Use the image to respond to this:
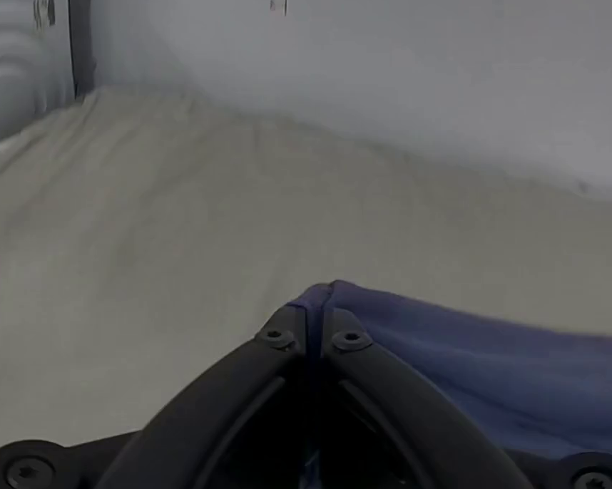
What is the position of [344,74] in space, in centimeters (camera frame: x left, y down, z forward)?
(-9.2, -39.7, 89.0)

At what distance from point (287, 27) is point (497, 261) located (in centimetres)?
66.9

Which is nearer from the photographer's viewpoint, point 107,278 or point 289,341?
point 289,341

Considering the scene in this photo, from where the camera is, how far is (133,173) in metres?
0.730

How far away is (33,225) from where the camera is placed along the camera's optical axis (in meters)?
0.579

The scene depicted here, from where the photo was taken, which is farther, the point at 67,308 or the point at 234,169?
the point at 234,169

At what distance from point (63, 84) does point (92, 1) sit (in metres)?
0.263

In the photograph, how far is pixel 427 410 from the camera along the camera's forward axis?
7.4cm

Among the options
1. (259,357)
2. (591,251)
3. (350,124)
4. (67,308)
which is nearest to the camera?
(259,357)

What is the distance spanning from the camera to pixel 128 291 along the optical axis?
1.721ft

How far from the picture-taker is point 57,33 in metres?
0.836

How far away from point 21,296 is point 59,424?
20.2 cm

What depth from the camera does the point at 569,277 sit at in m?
0.619

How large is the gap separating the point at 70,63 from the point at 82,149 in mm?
351

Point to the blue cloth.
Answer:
[601,391]

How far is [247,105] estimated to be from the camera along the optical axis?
95.7 centimetres

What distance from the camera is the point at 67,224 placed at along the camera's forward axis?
23.54 inches

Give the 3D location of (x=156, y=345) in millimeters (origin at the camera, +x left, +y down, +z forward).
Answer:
(178, 129, 472)
